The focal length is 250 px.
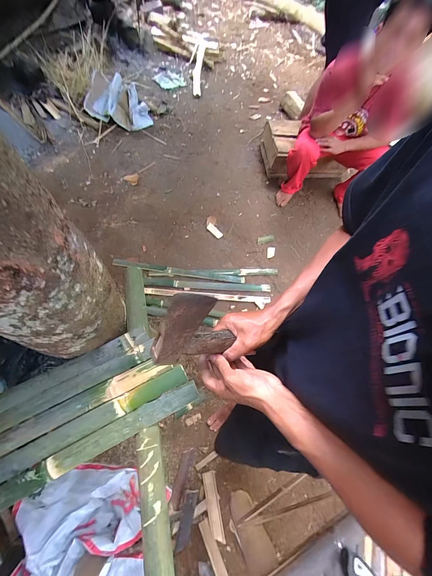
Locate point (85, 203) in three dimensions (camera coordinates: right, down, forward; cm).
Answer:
(-84.3, -54.5, 164.2)

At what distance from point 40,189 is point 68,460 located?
0.488 meters

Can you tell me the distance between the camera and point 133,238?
1527mm

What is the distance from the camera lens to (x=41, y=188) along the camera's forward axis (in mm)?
312

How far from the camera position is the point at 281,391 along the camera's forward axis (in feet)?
1.225

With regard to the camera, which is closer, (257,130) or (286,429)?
(286,429)

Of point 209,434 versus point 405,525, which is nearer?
point 405,525

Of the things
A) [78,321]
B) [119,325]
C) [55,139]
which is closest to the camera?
[78,321]

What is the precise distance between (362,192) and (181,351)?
0.345 meters

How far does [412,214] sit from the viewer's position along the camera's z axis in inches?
9.35

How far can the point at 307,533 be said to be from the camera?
40.97 inches

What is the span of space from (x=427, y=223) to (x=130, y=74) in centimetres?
261.9

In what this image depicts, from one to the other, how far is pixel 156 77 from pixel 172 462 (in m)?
2.623

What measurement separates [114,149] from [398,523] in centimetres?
215.0

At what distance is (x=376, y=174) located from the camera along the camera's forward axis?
0.342 meters

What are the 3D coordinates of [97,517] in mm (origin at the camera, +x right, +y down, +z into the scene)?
(-441, 852, 944)

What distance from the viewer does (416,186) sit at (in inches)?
9.34

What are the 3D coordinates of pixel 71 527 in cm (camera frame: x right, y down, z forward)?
(-51.0, 84.6, 89.8)

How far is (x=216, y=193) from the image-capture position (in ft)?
5.380

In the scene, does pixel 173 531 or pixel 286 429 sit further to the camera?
pixel 173 531

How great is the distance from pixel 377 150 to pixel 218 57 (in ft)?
5.228

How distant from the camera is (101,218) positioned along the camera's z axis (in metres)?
1.555

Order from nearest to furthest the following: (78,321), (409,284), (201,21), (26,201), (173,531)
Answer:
(409,284) < (26,201) < (78,321) < (173,531) < (201,21)
